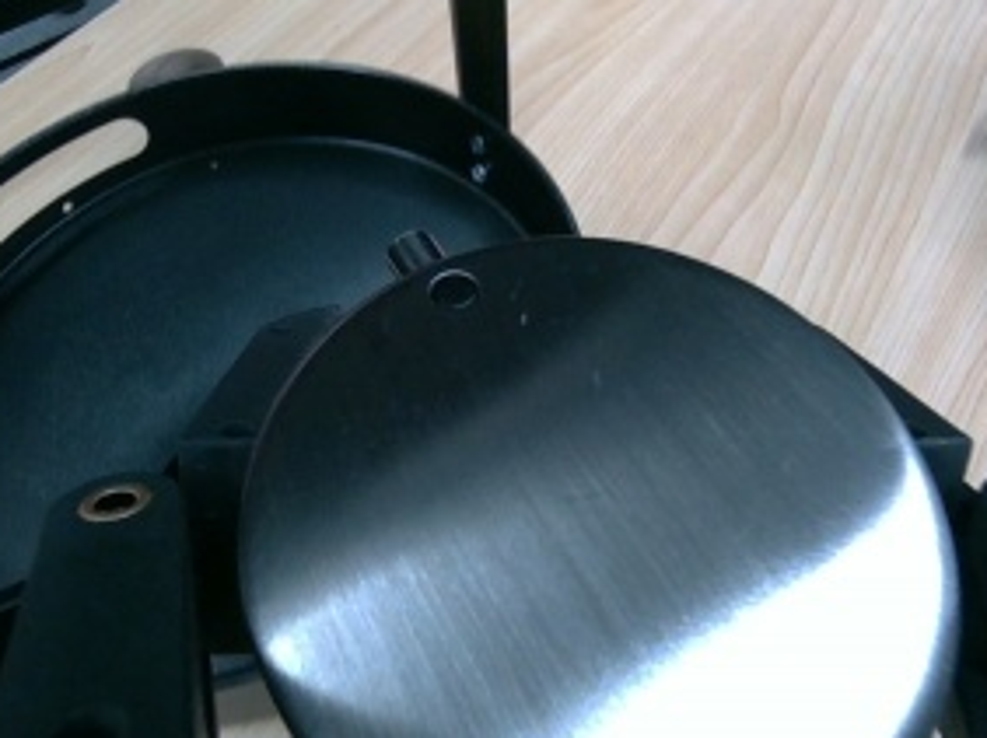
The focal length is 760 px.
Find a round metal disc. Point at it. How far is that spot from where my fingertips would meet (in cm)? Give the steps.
Where the fingertips would meet: pixel (537, 411), depth ≈ 11.4 cm
Round metal disc: pixel (600, 547), depth ≈ 6.7 cm
Forward = object depth - fingertip depth = 6.7 - 11.4 = -4.7 cm
Right of the fingertips ≈ 0.2 cm
Down from the fingertips ≈ 0.9 cm
Straight-line distance = sqrt(forward^2 + right^2 + down^2) = sqrt((-4.7)^2 + 0.2^2 + 0.9^2) = 4.8 cm
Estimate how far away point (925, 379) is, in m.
0.258
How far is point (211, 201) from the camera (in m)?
0.329
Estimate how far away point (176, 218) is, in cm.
32.5
